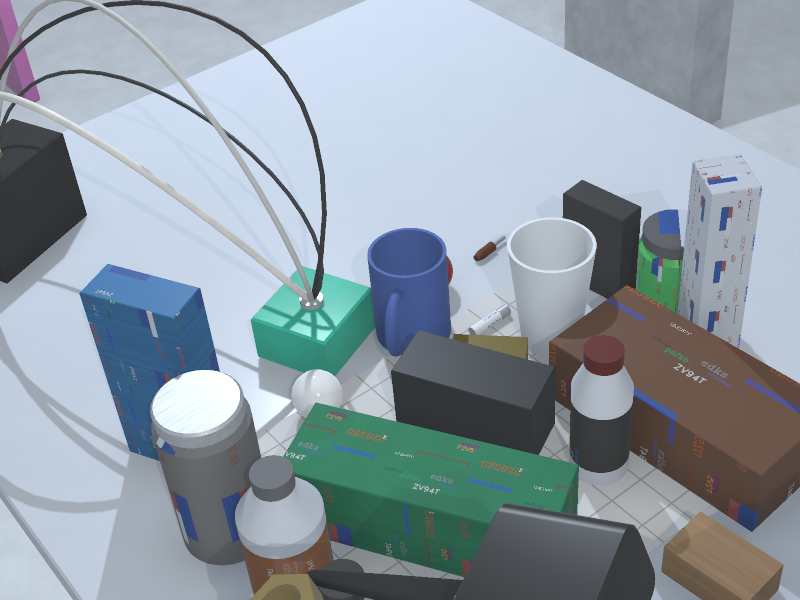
For the battery located at (490, 320) versus the box located at (474, 393), closer to the camera is the box.
The z-distance from the camera to the mug located at (409, 293) is 105.6 centimetres.
The point at (221, 180) has a depth from the camera of 133.1 centimetres.
